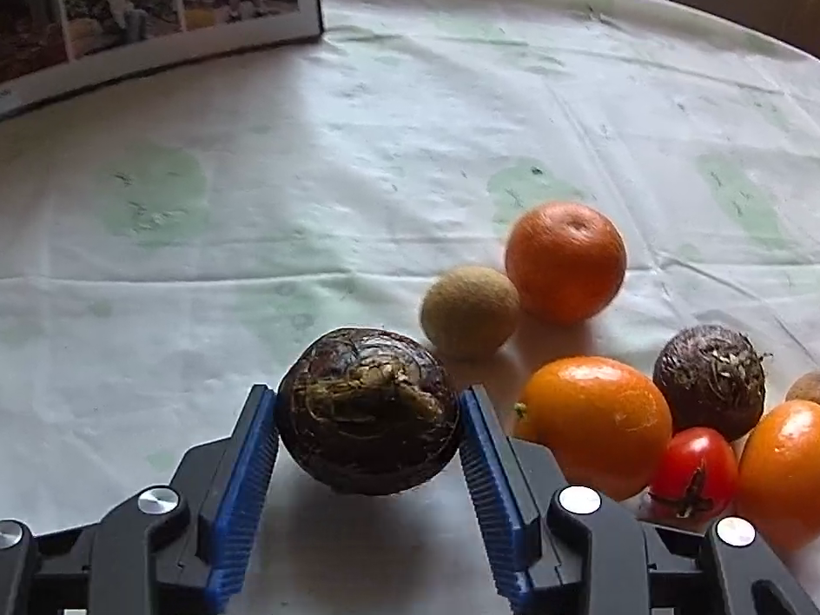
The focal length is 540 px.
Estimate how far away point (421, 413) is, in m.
0.105
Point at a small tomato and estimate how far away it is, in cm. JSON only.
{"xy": [694, 473], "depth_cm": 10.6}
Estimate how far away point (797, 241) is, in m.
0.201
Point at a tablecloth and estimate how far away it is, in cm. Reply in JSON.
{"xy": [110, 307], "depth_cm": 15.8}
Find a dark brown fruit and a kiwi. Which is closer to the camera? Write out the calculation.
Dark brown fruit: at (371, 424), depth ≈ 10.4 cm
Kiwi: at (468, 311), depth ≈ 14.3 cm
Comparison: 10.4 < 14.3
Closer: dark brown fruit
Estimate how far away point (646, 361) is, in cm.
15.4
